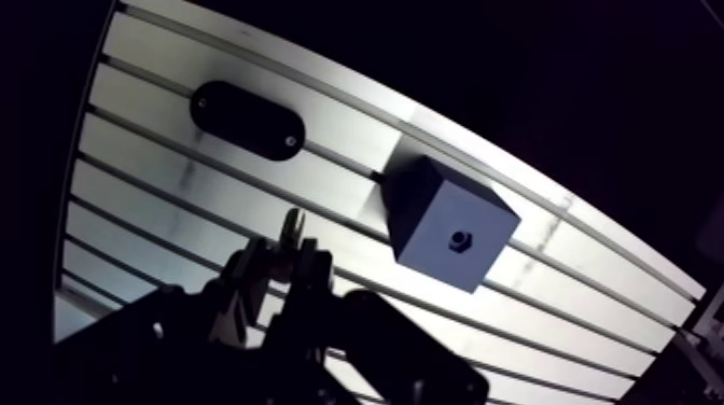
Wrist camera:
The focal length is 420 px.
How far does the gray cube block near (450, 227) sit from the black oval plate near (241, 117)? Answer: 18.7 centimeters
